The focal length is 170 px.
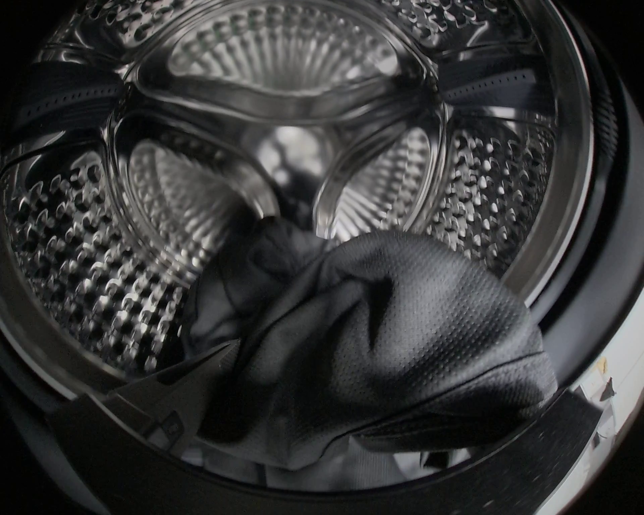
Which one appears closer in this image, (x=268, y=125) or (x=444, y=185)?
(x=268, y=125)

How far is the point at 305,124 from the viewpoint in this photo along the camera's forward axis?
0.511 feet

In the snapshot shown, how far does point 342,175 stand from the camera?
194 mm

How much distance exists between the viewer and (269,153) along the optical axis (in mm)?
167

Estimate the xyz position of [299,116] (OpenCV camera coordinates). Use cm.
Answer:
(-2.1, -14.6, 15.1)

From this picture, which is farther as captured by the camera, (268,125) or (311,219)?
(311,219)

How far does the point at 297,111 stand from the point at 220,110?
81 millimetres

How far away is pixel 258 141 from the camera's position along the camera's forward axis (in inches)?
6.23

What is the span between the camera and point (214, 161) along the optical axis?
0.16 meters

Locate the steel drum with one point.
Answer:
(281, 60)

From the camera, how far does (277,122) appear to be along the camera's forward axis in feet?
0.49

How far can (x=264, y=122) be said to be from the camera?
148mm

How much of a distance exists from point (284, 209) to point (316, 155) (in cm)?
7.2

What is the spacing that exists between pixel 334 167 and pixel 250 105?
0.376ft

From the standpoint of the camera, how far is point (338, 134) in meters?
0.17

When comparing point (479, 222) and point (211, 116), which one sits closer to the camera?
point (211, 116)

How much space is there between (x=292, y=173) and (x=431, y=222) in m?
0.23

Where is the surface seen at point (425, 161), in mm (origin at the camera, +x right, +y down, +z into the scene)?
(170, -156, 233)

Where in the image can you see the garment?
(402, 322)
